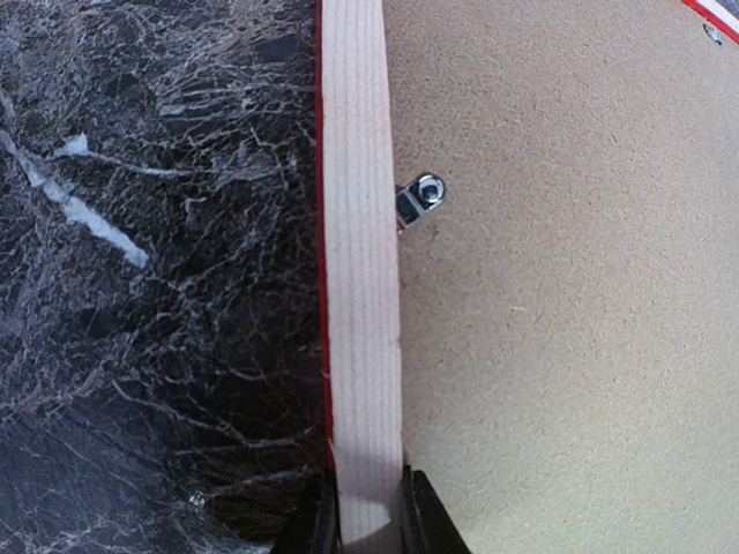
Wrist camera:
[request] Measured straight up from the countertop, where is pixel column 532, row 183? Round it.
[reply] 0 cm
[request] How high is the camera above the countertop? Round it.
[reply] 10 cm
